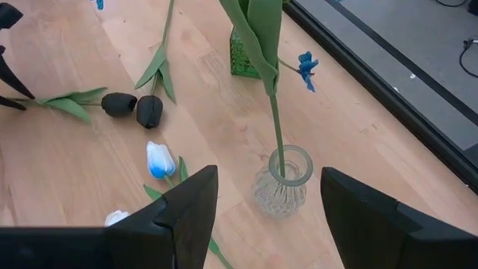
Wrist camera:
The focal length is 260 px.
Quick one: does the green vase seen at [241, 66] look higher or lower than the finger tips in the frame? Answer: higher
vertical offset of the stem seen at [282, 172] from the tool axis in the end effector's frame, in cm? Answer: 5.5 centimetres down
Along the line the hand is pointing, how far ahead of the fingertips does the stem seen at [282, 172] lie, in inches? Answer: 3.8 inches
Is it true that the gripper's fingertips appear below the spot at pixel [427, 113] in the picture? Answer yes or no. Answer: yes
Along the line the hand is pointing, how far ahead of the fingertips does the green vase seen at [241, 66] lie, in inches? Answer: 12.0 inches
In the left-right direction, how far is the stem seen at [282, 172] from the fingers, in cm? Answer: 1.9 centimetres to the right
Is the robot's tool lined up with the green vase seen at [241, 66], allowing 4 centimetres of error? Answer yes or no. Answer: yes
